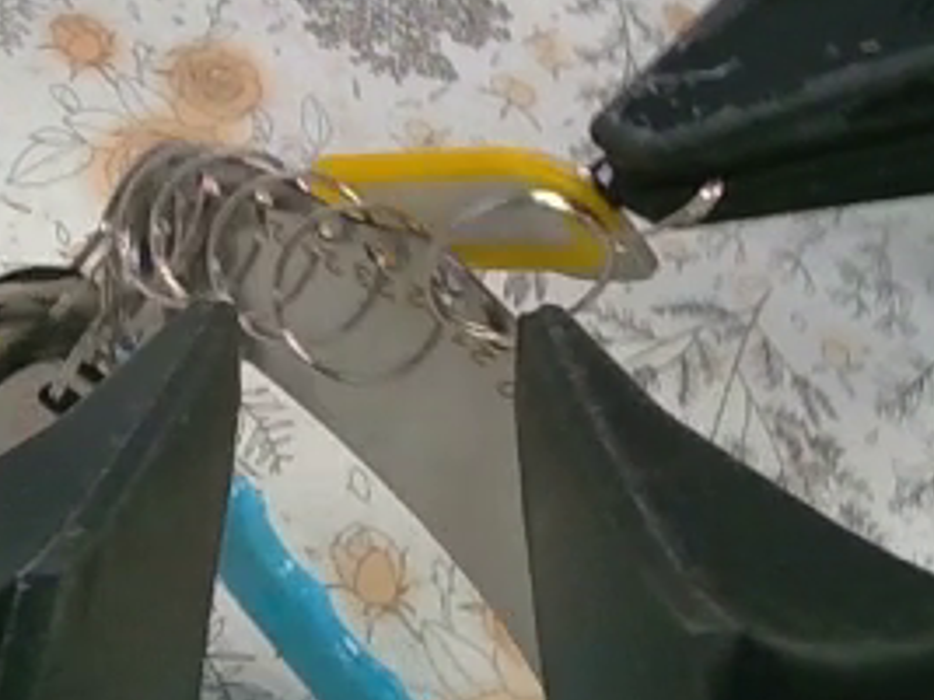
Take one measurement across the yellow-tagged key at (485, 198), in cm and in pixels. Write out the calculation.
Actual size ≈ 1.5 cm
Opposite edges: (479, 268), (491, 149)
Apparent size = √((491 - 479)² + (268 - 149)²) = 120 px
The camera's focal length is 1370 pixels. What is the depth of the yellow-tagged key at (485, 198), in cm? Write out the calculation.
Depth = focal length · actual size / apparent size = 1370 · 1.5 / 120 = 17.1 cm
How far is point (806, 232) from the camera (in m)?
0.427
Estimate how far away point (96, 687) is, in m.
0.081
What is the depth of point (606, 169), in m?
0.155
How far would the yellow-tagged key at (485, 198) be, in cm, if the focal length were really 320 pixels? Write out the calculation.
Depth = focal length · actual size / apparent size = 320 · 1.5 / 120 = 4.0 cm
